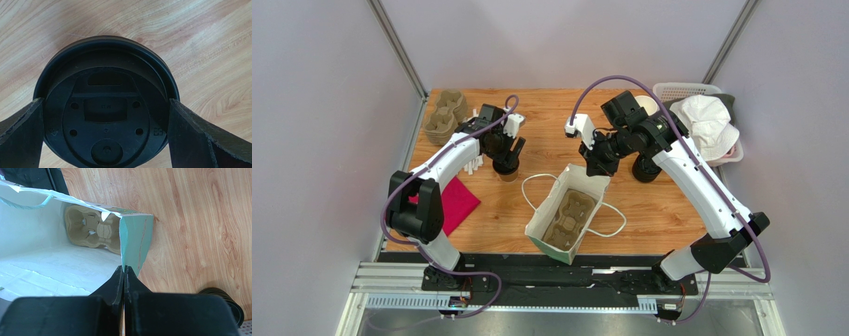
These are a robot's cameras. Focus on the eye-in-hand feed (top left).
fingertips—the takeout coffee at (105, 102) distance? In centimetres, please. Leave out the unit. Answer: 1
